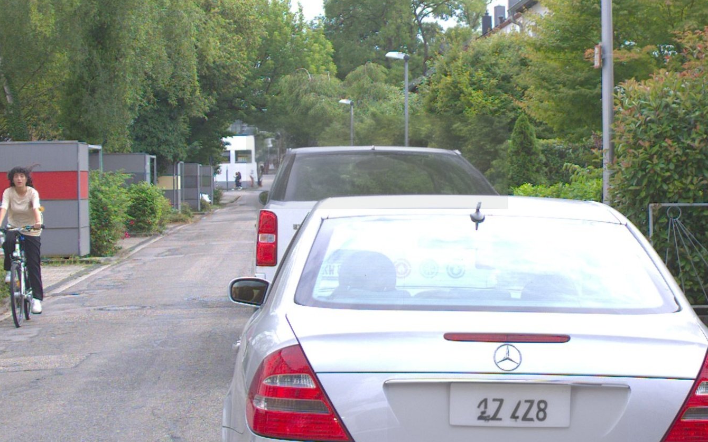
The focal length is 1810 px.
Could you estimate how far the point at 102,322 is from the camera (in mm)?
19562

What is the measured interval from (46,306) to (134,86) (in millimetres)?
29336

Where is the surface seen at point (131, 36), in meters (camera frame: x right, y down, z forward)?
(-6.30, -5.18, 51.12)

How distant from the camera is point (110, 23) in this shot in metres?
48.7

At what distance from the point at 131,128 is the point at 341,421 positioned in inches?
1945

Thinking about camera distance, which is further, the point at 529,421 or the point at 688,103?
the point at 688,103

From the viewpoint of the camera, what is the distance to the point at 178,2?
164ft

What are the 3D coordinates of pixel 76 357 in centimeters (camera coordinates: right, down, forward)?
(-242, 118, 1585)

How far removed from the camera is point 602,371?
549 cm

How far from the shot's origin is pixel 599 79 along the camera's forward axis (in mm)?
19149

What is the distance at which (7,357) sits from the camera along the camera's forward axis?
53.7 feet

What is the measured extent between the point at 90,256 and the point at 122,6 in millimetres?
15907

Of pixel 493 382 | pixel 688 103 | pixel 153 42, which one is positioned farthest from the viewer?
pixel 153 42

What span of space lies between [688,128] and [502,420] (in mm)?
10001

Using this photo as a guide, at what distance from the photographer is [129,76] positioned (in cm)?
5153

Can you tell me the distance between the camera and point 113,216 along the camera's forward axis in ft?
126

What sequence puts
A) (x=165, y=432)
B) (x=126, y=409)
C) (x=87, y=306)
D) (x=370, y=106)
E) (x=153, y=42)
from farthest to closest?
(x=370, y=106), (x=153, y=42), (x=87, y=306), (x=126, y=409), (x=165, y=432)

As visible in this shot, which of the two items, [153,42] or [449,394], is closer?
[449,394]

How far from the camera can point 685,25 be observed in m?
19.0

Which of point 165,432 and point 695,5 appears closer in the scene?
point 165,432

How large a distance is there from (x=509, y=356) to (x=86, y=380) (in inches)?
347

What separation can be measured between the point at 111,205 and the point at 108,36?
13348 mm

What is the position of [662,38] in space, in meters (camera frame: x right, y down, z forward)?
(3.49, -2.04, 20.42)
